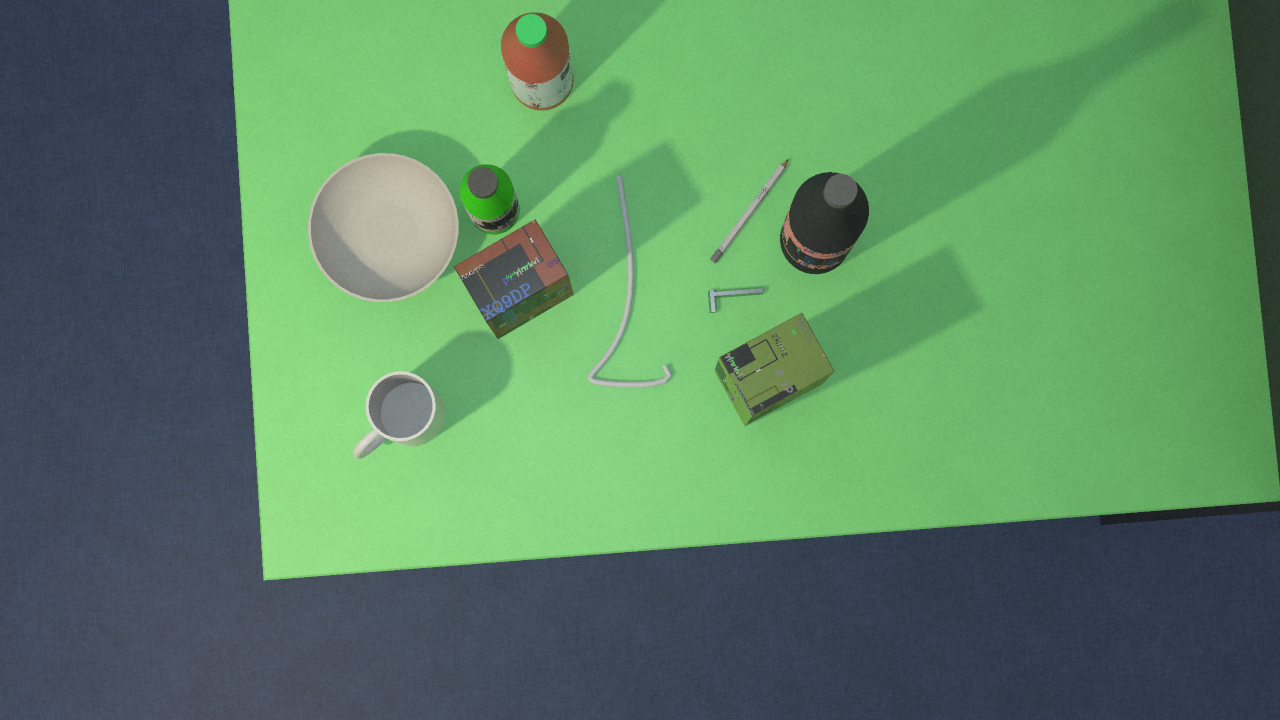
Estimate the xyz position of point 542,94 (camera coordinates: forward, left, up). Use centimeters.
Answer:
(219.4, 10.1, 27.6)

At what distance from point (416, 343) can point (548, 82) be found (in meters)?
0.318

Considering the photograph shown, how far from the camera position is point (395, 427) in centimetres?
223.5

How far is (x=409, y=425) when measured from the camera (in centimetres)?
223.6

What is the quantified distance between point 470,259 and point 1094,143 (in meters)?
0.691

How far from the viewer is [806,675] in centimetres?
310.0

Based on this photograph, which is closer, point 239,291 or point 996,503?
point 996,503

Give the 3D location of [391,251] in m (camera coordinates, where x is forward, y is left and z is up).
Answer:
(2.253, 0.265, 0.116)

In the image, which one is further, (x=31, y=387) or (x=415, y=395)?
(x=31, y=387)

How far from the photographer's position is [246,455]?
3.133 m

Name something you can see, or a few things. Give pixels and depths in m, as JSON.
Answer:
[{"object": "hex key", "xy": [730, 293], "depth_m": 2.245}, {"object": "pencil", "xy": [748, 212], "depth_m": 2.252}]

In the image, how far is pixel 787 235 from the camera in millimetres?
2160

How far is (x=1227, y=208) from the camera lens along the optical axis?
88.93 inches

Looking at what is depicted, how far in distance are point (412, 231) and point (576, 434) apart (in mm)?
279

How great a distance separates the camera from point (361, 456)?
2175mm

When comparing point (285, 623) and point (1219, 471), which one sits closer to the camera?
point (1219, 471)

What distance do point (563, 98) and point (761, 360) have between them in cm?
38.3

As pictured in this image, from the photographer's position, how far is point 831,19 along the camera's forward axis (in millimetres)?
2280
